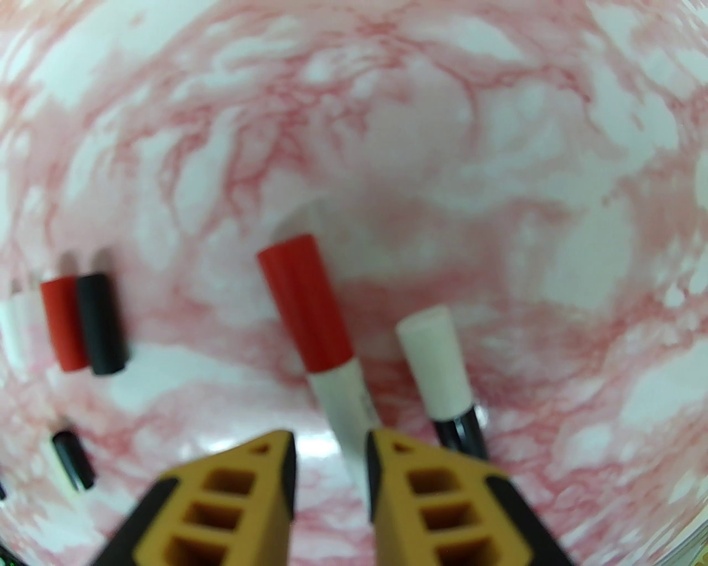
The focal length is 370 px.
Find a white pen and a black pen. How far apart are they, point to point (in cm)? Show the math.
White pen: pixel (345, 404), depth ≈ 10.1 cm
Black pen: pixel (461, 434), depth ≈ 9.8 cm
Gap across the image ≈ 3.7 cm
Depth gap = 10.1 − 9.8 = 0.3 cm
Distance = √(gap across the image² + depth gap²) = √(3.7² + 0.3²) = 3.7 cm
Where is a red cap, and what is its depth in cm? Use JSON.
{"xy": [303, 304], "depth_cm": 9.9}
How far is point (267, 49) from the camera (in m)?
0.11
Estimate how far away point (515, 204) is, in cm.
10.4
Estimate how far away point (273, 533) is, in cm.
5.9
